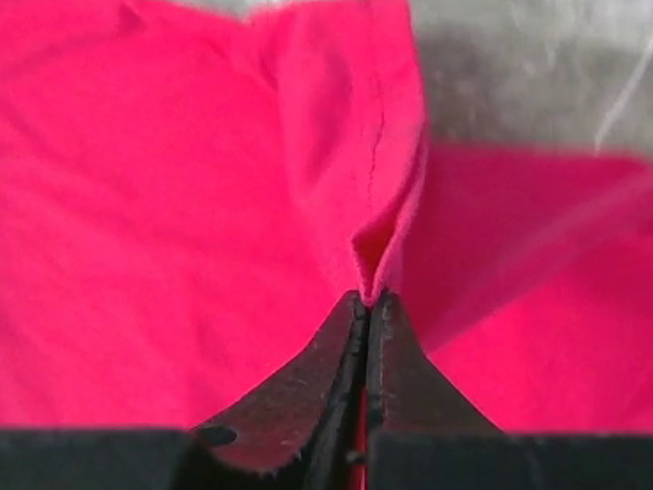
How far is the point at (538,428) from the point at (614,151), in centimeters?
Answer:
11.5
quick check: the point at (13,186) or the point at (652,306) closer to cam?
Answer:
point at (652,306)
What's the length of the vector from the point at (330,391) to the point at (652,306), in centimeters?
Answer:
20.6
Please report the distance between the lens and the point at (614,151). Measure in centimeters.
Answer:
25.7
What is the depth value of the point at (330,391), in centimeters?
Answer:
9.1
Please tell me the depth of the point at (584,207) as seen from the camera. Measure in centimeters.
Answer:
25.5
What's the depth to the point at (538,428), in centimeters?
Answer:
27.7
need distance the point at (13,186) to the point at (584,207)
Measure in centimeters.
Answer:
27.3
